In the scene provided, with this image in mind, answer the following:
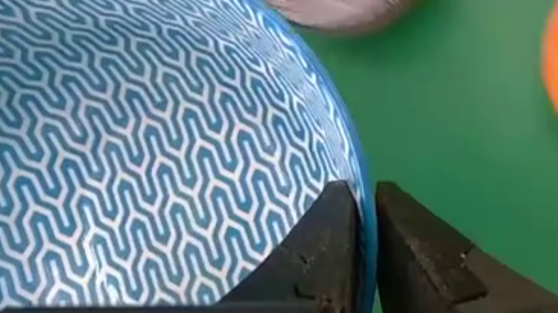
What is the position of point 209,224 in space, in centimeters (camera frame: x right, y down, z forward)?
(-2.0, 1.9, 14.7)

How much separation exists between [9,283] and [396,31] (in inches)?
10.11

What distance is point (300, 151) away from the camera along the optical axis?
0.13 meters

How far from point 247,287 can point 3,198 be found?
121mm

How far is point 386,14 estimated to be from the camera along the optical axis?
28.2cm

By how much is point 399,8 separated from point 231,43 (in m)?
0.18

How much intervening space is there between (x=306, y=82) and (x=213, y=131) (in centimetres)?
4.0

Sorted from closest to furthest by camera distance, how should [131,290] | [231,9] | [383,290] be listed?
[383,290] < [231,9] < [131,290]

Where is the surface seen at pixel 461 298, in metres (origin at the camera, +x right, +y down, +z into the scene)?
(0.022, 0.017, 0.059)

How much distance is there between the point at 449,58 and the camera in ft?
0.99

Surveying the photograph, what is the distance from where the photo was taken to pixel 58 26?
0.14 meters

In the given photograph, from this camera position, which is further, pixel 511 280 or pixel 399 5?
pixel 399 5

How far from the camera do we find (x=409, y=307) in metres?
0.07

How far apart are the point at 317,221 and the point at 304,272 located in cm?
1.8

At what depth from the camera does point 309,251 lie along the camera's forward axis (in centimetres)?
7.3

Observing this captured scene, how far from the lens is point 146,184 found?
0.505ft

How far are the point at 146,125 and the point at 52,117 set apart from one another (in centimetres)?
2.9

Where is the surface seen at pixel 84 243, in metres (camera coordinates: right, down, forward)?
(-0.058, 0.026, 0.156)

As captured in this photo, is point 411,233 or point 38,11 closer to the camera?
point 411,233

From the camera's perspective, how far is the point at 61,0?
0.14 metres

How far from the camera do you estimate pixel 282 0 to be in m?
0.31

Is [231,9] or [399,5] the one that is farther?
[399,5]

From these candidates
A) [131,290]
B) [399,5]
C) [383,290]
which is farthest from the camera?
[399,5]
